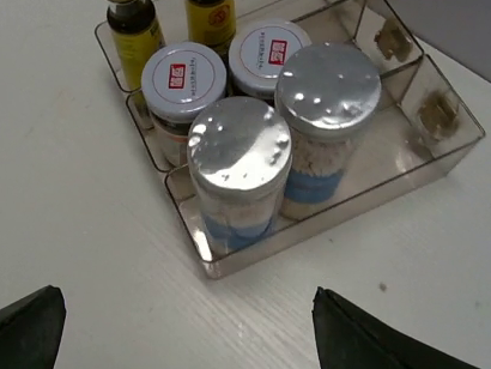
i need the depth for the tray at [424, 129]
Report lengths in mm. 381 mm
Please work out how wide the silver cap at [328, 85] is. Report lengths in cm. 5.6 cm
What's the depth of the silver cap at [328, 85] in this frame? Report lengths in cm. 26.1 cm
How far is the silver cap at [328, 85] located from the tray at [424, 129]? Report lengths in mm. 163 mm
